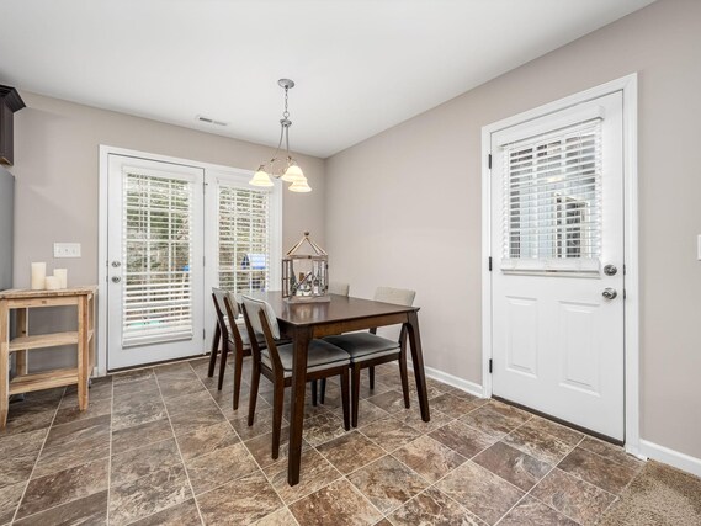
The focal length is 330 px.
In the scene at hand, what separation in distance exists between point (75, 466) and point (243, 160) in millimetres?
3186

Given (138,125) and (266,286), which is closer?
(138,125)

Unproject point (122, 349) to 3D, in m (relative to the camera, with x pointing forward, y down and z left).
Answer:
(3.39, 0.84, 2.21)

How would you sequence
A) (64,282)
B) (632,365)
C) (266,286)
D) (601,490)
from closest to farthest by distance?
1. (601,490)
2. (632,365)
3. (64,282)
4. (266,286)

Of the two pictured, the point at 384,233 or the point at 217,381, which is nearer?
the point at 217,381

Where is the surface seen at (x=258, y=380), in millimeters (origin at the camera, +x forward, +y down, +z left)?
(2268, 779, 609)

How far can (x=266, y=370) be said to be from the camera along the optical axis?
2.10 meters

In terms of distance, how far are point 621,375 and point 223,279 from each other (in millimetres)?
3687

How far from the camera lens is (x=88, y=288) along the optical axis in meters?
2.76

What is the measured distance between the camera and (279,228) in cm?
428

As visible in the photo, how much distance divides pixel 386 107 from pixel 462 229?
1384 millimetres

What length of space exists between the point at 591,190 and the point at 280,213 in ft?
10.8

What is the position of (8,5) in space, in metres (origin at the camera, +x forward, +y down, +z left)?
(2.00, -1.46, 1.94)

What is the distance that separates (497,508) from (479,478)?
198 mm

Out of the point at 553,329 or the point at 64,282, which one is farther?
the point at 64,282

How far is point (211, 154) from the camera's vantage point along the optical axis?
3.85 meters

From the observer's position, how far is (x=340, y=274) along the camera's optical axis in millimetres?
4458

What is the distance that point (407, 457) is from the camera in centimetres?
187

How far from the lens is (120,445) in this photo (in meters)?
2.08

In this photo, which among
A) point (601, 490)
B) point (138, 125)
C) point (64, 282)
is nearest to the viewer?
point (601, 490)

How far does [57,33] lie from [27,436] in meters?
2.55

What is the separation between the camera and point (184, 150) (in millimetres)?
3699

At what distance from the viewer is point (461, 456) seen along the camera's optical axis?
1869 mm
